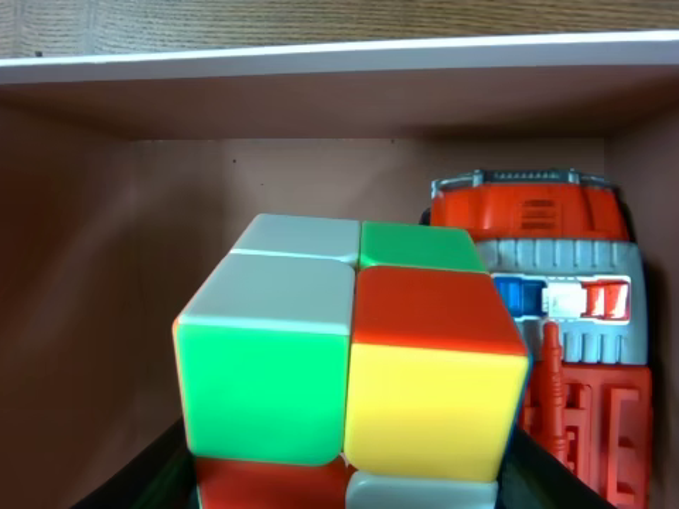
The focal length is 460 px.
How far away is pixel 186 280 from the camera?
0.196 metres

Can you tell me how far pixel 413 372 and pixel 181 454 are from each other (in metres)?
0.038

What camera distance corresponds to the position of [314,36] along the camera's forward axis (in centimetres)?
18.1

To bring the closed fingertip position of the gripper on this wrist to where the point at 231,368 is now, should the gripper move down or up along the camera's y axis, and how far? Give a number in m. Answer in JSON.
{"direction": "up", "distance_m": 0.018}

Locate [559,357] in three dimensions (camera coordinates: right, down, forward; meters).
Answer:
(0.055, 0.026, 0.113)

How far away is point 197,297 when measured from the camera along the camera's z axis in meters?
0.071

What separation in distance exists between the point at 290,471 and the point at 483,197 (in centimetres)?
8.9

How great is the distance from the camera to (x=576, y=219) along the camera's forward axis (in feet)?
0.402

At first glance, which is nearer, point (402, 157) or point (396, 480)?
point (396, 480)

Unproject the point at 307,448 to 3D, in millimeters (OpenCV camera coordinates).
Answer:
(-5, 31, 72)

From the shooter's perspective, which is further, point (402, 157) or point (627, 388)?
point (402, 157)

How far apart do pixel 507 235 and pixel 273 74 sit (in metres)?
0.072

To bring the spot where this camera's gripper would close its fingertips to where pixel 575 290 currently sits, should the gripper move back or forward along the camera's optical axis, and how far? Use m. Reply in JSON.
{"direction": "forward", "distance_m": 0.019}

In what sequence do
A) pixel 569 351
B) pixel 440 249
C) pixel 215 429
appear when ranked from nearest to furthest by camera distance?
pixel 215 429
pixel 440 249
pixel 569 351

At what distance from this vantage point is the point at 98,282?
0.175 m

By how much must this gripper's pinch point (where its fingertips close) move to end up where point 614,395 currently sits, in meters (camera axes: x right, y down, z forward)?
(0.066, 0.001, 0.017)

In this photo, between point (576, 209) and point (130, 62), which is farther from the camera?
point (576, 209)

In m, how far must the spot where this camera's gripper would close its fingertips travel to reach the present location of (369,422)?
0.028

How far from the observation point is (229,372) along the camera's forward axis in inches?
2.66

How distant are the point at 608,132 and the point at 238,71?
4.97 inches

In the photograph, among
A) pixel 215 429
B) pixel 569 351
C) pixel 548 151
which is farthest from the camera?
pixel 548 151

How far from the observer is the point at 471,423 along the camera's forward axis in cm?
6.8

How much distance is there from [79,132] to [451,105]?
12.9 centimetres

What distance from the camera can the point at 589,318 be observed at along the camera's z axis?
0.114 meters

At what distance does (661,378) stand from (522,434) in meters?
0.079

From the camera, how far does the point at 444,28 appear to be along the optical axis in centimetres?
17.2

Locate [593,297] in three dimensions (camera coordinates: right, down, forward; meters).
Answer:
(0.064, 0.011, 0.113)
